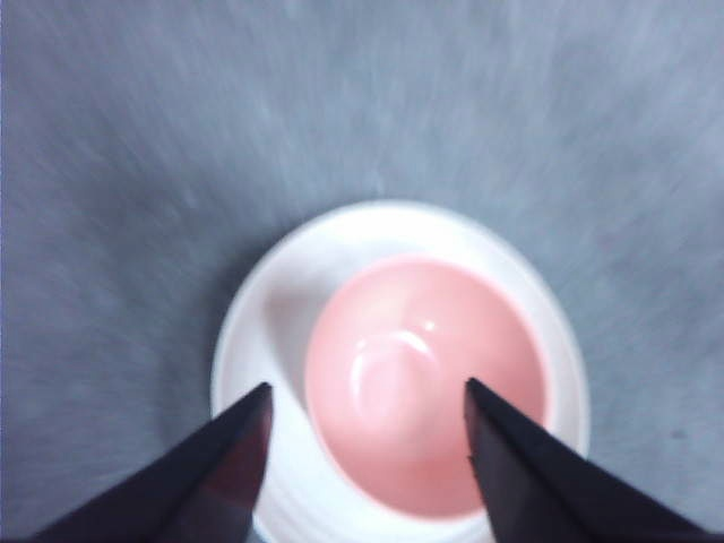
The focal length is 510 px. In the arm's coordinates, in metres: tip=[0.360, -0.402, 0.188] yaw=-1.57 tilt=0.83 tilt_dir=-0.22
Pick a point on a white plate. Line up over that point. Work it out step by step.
White plate: pixel (308, 503)
Going straight down, the gripper lands at: (302, 460)
Gap right in the image: about 0.004 m
Gap up in the image: about -0.020 m
Image right, in the arm's axes = (cos(yaw), sin(yaw)) = (cos(-1.57), sin(-1.57)) = (0.001, -1.000)
Image up, in the arm's axes = (-sin(yaw), cos(yaw)) = (1.000, 0.001)
Move = gap right * image right + gap up * image up = 0.004 * (0.001, -1.000) + (-0.020) * (1.000, 0.001) = (-0.020, -0.004) m
Goal = tip + move = (0.360, -0.402) + (-0.020, -0.004) = (0.340, -0.406) m
Distance to move = sqrt((-0.020)^2 + (-0.004)^2) = 0.02040 m
Lined up already (within 0.02 m)? 0.02040 >= 0.02, so no
